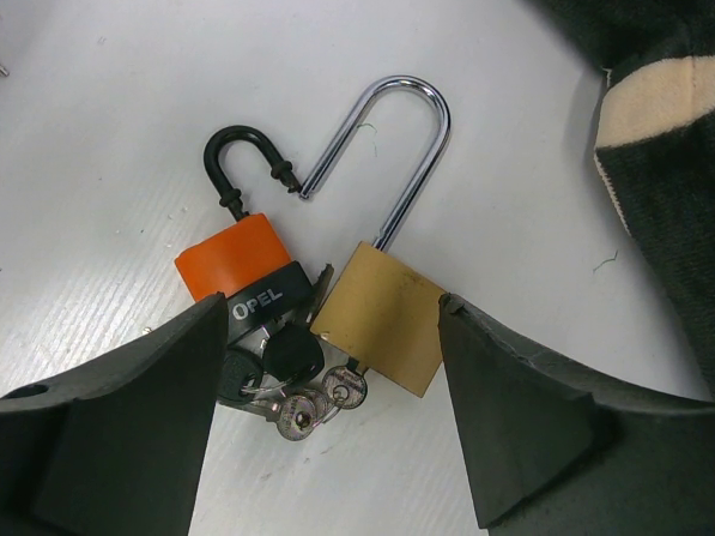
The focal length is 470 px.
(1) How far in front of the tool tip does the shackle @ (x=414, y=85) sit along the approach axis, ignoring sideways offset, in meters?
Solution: 0.119m
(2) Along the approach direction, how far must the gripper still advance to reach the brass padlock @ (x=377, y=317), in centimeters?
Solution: 2.0cm
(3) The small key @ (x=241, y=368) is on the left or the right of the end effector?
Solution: Left
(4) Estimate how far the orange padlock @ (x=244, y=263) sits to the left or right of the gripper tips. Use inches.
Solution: Left: 1.4in
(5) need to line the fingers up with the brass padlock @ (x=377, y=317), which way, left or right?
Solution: Right
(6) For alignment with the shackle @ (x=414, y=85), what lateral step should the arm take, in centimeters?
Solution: Right: 3.9cm
